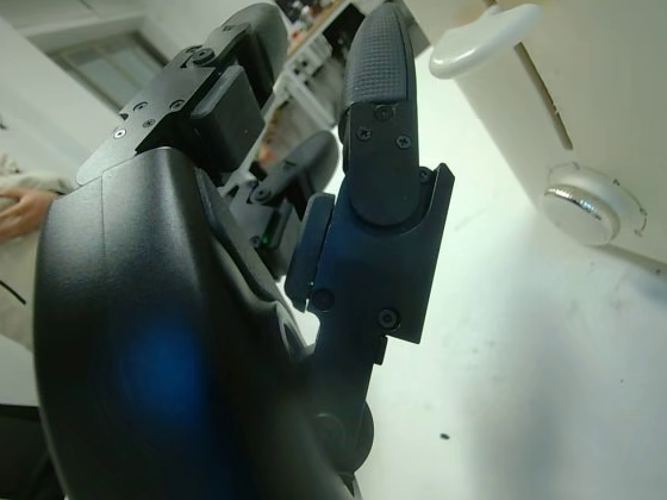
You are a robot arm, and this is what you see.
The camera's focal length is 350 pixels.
Work out how far the lever located at column 481, row 41 is from the camera's viewpoint.
a. 3.0 in b. 4.7 in
Answer: b. 4.7 in
Which object has the greater depth, the spot at pixel column 537, row 261 or the spot at pixel column 596, row 235?
a. the spot at pixel column 596, row 235 b. the spot at pixel column 537, row 261
Answer: b. the spot at pixel column 537, row 261
Estimate the distance that separates the spot at pixel column 509, row 314 and the spot at pixel column 611, row 5.
a. 2.5 in b. 6.6 in c. 1.5 in d. 4.1 in
Answer: b. 6.6 in
